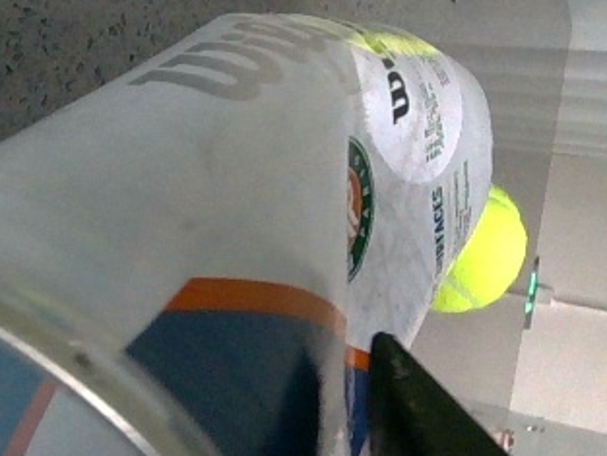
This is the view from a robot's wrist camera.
> In this image, which is closer: the spot at pixel (379, 218) or the spot at pixel (245, 66)?
The spot at pixel (245, 66) is in front.
> Can you tell how far the spot at pixel (191, 406) is from the camera?
Estimated at 69 mm.
> The spot at pixel (218, 70) or the spot at pixel (406, 107), farther from camera?
The spot at pixel (406, 107) is the more distant one.
> Kindly provide the distance between the spot at pixel (191, 406) and the spot at pixel (37, 63).
The distance is about 97 mm.
> Which is further into the scene, the spot at pixel (37, 63) or the spot at pixel (222, 220)?
That would be the spot at pixel (37, 63).
> Let me check the distance from the spot at pixel (218, 70) to the spot at pixel (406, 107).
I'd say 55 mm.
> What distance separates the spot at pixel (245, 66) from the spot at pixel (379, 218)?
About 39 mm.
